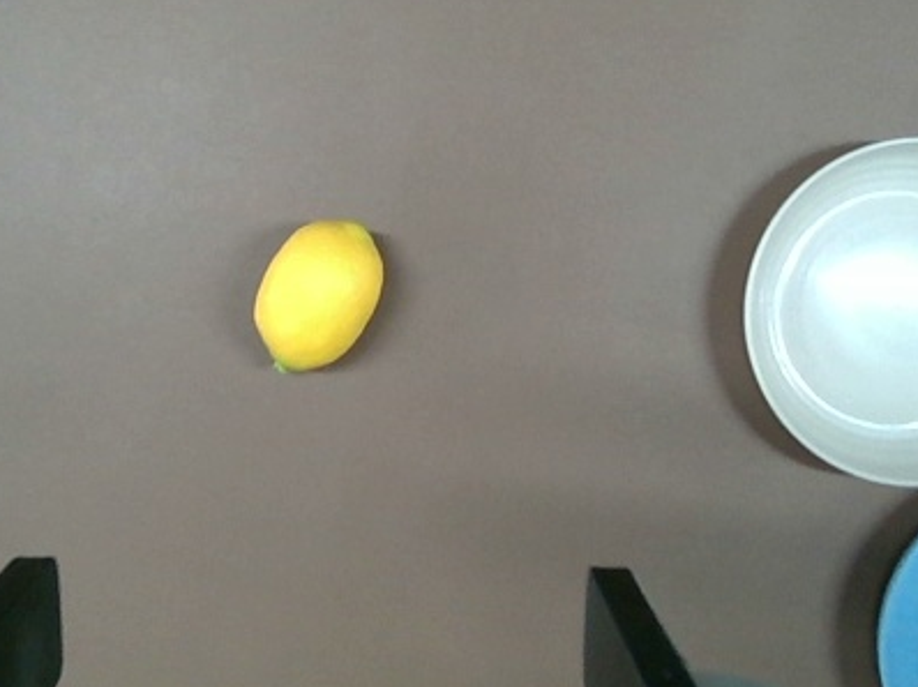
- TCP approach offset of the lemon located at (319, 291): 30.4 cm
- vertical TCP jog to the lemon located at (319, 291) in wrist frame: up 2.6 cm
- the lemon located at (319, 291) offset from gripper (L/R): left 2.2 cm
